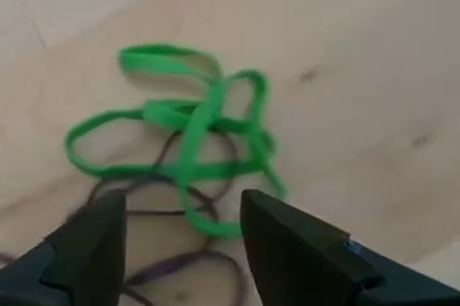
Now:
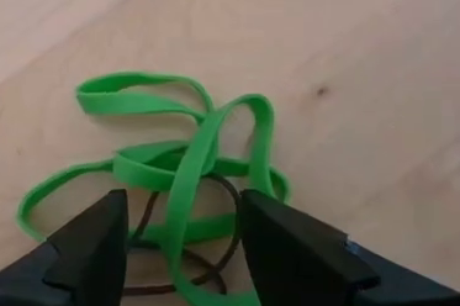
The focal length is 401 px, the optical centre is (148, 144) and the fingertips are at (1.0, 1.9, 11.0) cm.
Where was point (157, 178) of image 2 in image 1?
[181, 122]
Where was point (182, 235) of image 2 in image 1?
[190, 174]
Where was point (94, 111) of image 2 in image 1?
[129, 68]
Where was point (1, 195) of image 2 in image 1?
[52, 126]
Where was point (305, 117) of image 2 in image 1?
[293, 93]
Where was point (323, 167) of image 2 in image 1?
[305, 133]
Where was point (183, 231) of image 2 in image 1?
[190, 171]
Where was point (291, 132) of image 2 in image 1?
[282, 103]
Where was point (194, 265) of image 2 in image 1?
[195, 198]
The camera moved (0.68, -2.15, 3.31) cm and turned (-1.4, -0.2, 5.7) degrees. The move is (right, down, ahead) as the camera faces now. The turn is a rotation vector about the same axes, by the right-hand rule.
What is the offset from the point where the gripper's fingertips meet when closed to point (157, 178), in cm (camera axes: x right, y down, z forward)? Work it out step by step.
In image 1: (181, 122)
Lens distortion: small
Without the rotation = (181, 122) rotated by (1.4, 0.2, -5.7) degrees = (180, 109)
Parallax in y = 109 - 178 = -69 px
Pixels from centre = 109 - 144 = -35 px
Depth = (focal length * move down - pixels from centre * move ahead) / parallax = (401 * (-2.15) - (-35) * 3.31) / (-69) = (-862.15 - (-115.85)) / (-69) = -746.3 / (-69) = 10.8 cm
Right of the camera = (x - centre x) * depth / focal length = (157 - 148) * 10.8 / 401 = 0.2 cm
Down from the camera = (y - centre y) * depth / focal length = (178 - 144) * 10.8 / 401 = 0.9 cm
From the fingertips = (right, down, depth) - fingertips = (0.2, 0.9, 10.8) - (1.0, 1.9, 11.0) = (-0.8, -1.0, -0.2) cm
Between the fingers? yes
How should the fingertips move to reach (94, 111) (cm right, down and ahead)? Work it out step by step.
In image 1: (129, 68)
Lens distortion: small
Without the rotation = (129, 68) rotated by (1.4, 0.2, -5.7) degrees = (122, 60)
Parallax in y = 60 - 111 = -51 px
Pixels from centre = 60 - 144 = -84 px
Depth = (focal length * move down - pixels from centre * move ahead) / parallax = (401 * (-2.15) - (-84) * 3.31) / (-51) = (-862.15 - (-278.04)) / (-51) = -584.11 / (-51) = 11.5 cm
Right of the camera = (x - centre x) * depth / focal length = (94 - 148) * 11.5 / 401 = -1.5 cm
Down from the camera = (y - centre y) * depth / focal length = (111 - 144) * 11.5 / 401 = -0.9 cm
From the fingertips = (right, down, depth) - fingertips = (-1.5, -0.9, 11.5) - (1.0, 1.9, 11.0) = (-2.5, -2.8, 0.5) cm
Between the fingers? no
